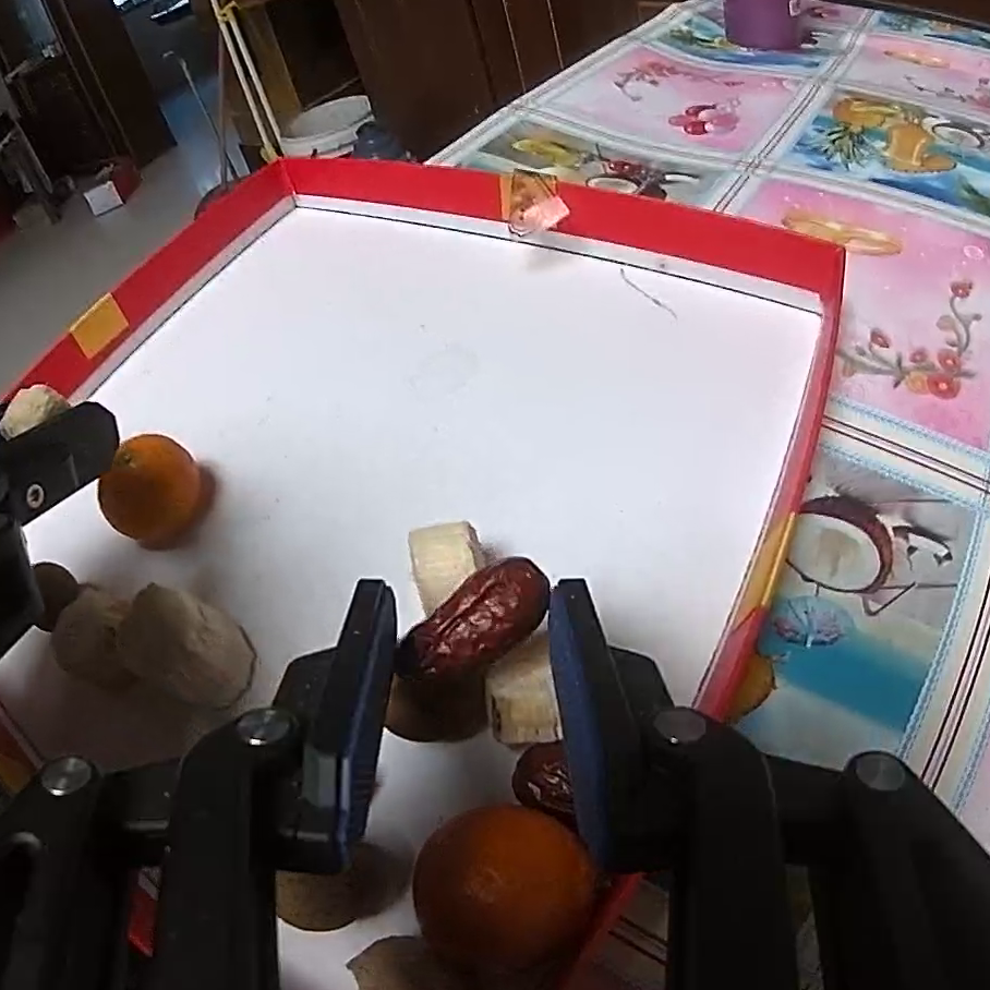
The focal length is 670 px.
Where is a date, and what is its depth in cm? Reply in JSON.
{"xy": [499, 605], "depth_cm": 11.8}
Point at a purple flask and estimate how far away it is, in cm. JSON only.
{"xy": [765, 15], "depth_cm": 39.2}
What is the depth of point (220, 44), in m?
1.716
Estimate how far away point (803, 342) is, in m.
0.201
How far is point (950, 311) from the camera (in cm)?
19.9
